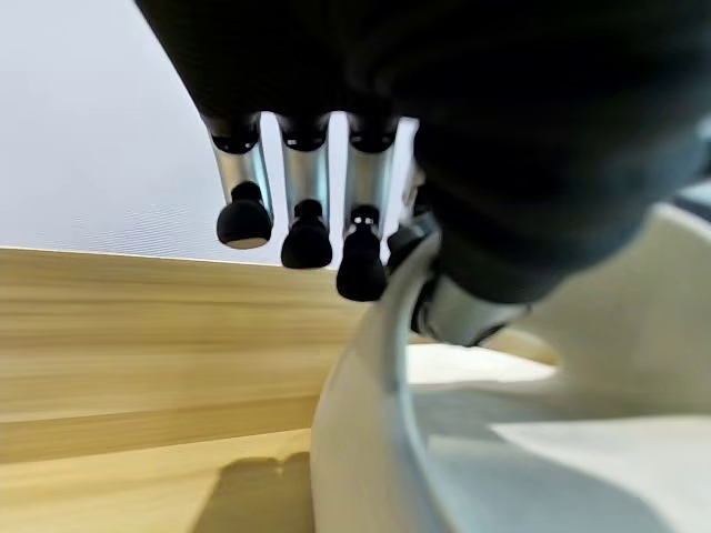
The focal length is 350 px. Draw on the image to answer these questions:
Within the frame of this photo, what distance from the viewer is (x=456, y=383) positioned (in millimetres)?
112

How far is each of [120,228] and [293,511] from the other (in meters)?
0.124

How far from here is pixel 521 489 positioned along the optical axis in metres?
0.080

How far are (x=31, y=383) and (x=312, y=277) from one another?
77 millimetres

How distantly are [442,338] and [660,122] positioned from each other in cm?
5.2

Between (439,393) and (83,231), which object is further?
(83,231)

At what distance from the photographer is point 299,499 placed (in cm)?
8.9

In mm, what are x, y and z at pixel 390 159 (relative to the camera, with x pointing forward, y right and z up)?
(78, 6, 29)

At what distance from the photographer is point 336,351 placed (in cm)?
11.9

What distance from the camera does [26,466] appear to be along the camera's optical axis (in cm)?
8.0

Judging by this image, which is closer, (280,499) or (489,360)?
(280,499)

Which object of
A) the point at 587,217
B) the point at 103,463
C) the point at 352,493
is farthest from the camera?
the point at 103,463

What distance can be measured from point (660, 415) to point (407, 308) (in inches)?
4.17

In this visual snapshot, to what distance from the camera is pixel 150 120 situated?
0.153m

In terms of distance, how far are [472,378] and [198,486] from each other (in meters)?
0.085

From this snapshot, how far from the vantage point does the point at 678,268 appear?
9.7 cm

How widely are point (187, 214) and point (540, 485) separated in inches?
6.23

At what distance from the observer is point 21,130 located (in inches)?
5.14

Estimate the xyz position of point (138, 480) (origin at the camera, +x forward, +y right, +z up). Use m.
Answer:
(0.086, -0.055, -0.048)

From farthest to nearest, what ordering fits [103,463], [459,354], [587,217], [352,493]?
1. [459,354]
2. [103,463]
3. [352,493]
4. [587,217]

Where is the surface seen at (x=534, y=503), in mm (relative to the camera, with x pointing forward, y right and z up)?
(74, 36, -46)

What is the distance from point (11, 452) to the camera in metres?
0.079
